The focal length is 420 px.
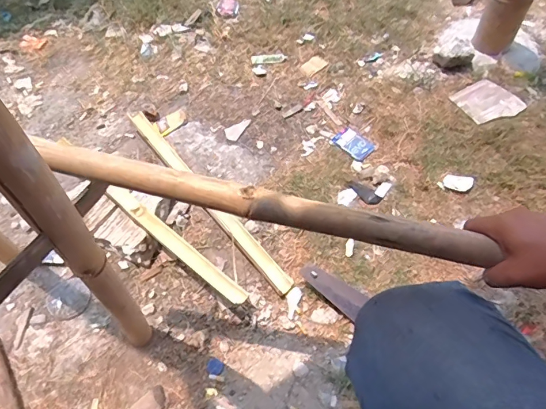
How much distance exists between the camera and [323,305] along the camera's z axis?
89.1cm

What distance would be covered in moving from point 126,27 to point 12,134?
3.914 feet

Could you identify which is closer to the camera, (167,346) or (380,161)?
(167,346)

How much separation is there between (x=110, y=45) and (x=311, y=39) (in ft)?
2.174

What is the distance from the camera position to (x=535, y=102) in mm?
1179

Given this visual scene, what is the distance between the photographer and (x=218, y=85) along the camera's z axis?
1.291 metres

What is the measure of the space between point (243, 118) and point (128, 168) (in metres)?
0.736

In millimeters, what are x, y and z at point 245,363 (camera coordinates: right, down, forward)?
(-55, 318, 829)

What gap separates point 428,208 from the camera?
1.034 meters

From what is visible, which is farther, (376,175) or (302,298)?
(376,175)

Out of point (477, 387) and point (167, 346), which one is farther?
point (167, 346)

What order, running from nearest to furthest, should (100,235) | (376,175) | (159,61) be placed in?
(100,235), (376,175), (159,61)

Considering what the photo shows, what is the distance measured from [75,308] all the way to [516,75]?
1.316 m

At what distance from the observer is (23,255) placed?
1.403 feet

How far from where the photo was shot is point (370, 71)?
128.9cm

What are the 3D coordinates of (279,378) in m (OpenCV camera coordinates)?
(0.012, 0.336, 0.800)

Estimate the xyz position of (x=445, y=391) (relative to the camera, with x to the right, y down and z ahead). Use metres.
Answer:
(0.181, 0.197, 0.436)

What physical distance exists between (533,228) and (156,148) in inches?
35.33

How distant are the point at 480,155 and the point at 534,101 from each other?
0.265 m

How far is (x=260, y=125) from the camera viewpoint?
120.2cm

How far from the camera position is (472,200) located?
3.380 feet

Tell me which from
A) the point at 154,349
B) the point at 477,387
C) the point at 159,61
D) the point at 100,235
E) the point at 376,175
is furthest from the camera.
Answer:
the point at 159,61

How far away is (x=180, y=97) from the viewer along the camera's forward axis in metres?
1.259
